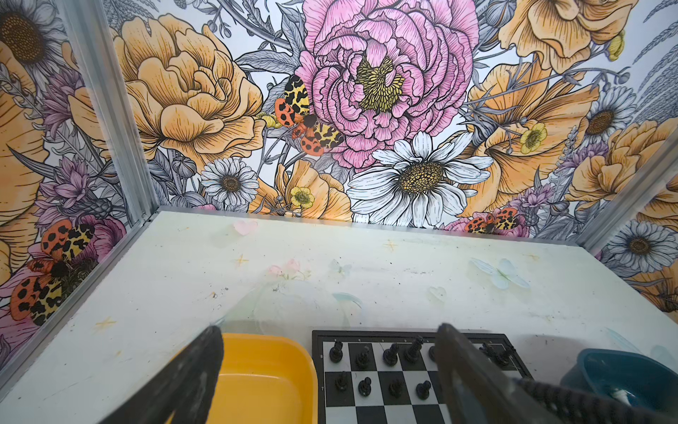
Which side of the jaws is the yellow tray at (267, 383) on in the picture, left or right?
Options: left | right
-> left
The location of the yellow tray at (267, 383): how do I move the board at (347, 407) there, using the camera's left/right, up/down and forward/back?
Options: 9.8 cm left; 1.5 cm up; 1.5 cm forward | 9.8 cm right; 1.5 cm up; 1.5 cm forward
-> 9.8 cm left; 1.5 cm up; 1.5 cm forward
